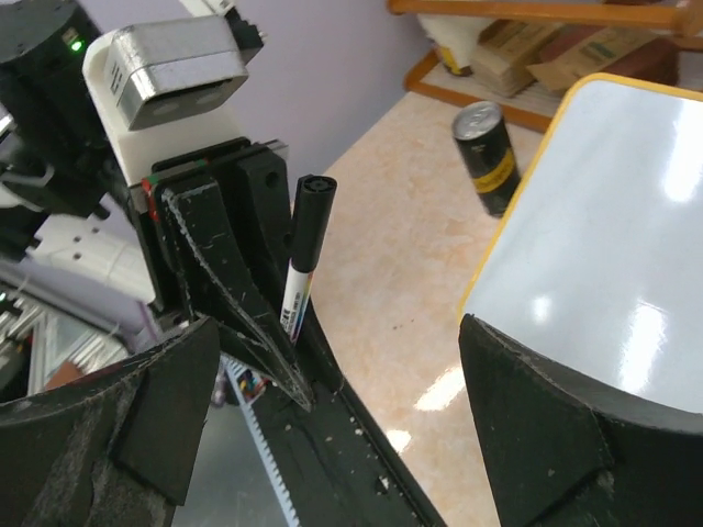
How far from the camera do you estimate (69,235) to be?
1.552 ft

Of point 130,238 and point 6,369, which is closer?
point 130,238

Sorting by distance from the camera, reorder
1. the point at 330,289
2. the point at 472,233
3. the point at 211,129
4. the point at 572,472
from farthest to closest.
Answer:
the point at 330,289, the point at 472,233, the point at 211,129, the point at 572,472

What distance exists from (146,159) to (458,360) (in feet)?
1.304

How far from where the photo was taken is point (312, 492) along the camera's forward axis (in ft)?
1.586

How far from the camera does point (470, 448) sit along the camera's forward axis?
43.0 cm

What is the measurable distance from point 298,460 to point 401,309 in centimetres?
22.5

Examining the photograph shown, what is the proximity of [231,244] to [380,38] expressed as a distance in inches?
27.87

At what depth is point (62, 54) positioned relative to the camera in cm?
18.9

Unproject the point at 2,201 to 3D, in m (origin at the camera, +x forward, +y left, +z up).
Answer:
(0.353, 0.289, 0.054)

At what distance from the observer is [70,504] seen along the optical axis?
0.071 m

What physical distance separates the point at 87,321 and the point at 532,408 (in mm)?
870

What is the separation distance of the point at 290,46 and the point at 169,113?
24.47 inches

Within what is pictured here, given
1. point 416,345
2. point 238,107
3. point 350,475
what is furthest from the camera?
point 238,107

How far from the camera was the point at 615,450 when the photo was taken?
6.6 centimetres

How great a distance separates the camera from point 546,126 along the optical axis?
1.908ft

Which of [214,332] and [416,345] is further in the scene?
[416,345]

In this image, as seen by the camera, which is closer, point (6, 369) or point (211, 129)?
point (211, 129)

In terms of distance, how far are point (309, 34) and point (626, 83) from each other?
0.525m

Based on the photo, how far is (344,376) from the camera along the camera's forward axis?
1.820 feet

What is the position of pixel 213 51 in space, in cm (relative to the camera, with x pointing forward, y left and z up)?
(15.2, 4.9, 7.7)

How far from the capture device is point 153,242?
0.672 feet

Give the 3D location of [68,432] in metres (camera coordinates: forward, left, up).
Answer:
(0.069, 0.046, -0.027)
